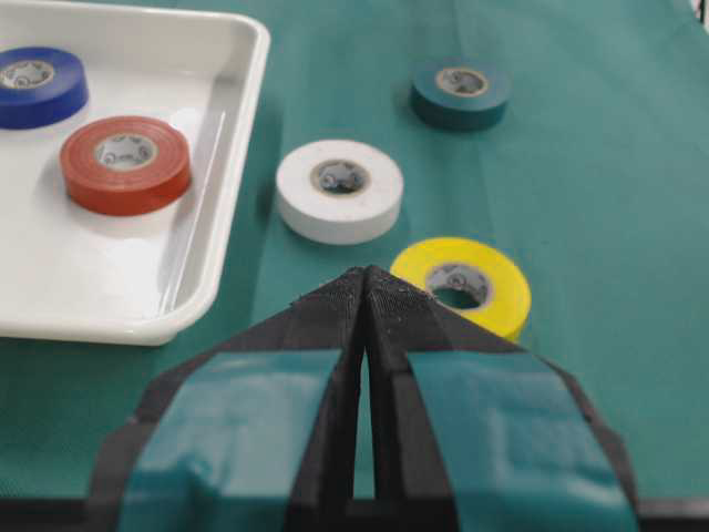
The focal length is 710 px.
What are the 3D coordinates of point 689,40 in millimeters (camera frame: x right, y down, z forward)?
(298, -190, 601)

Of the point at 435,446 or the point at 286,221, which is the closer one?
the point at 435,446

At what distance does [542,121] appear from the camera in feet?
1.625

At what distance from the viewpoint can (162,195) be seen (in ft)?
1.290

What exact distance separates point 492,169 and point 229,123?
17.3cm

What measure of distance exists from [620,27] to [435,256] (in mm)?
366

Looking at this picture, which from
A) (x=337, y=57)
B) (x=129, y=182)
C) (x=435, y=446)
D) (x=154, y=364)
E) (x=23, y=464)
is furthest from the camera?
(x=337, y=57)

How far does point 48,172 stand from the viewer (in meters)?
0.418

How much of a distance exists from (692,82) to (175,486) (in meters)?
0.587

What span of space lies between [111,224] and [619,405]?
0.917 feet

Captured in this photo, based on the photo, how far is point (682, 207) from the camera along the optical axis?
43.9 centimetres

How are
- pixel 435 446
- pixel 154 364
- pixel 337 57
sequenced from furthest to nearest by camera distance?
pixel 337 57 → pixel 154 364 → pixel 435 446

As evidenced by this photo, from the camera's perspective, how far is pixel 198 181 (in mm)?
422

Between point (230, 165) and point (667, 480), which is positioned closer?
point (667, 480)

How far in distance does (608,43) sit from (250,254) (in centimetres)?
38.4

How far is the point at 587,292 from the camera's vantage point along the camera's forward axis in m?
0.381

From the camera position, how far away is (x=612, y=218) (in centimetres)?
42.6

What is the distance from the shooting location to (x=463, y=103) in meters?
0.475

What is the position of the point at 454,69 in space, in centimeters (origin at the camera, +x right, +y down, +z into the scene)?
(8.1, -13.9, 50.8)

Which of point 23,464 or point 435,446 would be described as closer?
point 435,446

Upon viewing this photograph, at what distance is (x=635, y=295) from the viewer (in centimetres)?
38.1

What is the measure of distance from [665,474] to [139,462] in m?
0.293

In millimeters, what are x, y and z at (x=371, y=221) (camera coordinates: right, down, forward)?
(16, -22, 388)
